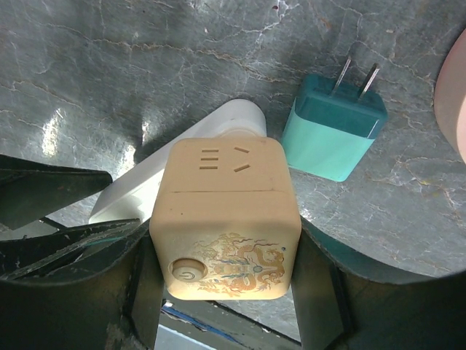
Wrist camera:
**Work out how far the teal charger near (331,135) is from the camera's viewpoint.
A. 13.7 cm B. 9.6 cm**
A

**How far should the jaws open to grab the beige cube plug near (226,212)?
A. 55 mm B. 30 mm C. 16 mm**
A

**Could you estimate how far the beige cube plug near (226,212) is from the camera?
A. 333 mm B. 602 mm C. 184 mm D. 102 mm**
D

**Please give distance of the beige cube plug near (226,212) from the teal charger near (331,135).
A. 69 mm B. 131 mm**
A

